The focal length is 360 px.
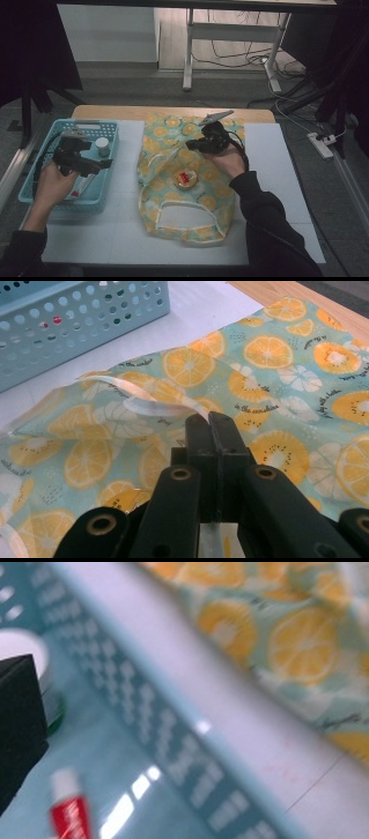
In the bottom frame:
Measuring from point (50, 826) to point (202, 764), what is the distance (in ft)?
0.325

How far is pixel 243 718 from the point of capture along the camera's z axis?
233 millimetres

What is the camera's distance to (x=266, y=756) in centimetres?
22.2

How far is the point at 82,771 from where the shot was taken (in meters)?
0.207

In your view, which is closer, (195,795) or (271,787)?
(195,795)

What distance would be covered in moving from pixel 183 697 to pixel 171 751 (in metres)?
0.040

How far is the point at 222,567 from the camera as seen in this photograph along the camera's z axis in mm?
264

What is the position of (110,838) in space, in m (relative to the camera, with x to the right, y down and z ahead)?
(-0.040, 0.074, 0.191)

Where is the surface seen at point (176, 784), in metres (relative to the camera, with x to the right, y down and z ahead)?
(-0.004, 0.046, 0.196)

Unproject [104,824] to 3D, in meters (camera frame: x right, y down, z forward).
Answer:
(-0.044, 0.068, 0.194)

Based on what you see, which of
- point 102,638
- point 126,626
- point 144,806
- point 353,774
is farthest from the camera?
point 126,626

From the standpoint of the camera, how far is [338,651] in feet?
0.688

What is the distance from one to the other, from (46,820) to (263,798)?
126 millimetres

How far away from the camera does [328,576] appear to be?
0.682 ft

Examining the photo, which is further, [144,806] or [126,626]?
[126,626]

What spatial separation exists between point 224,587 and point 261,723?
3.91 inches

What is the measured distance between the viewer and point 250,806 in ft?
0.441

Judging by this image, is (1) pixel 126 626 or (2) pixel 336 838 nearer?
(2) pixel 336 838

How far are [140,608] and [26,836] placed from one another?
170mm

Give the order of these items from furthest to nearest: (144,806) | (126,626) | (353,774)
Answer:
(126,626), (353,774), (144,806)

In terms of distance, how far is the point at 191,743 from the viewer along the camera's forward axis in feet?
0.485

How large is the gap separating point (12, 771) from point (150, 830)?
132 millimetres

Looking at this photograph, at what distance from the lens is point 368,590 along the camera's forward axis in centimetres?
19.7
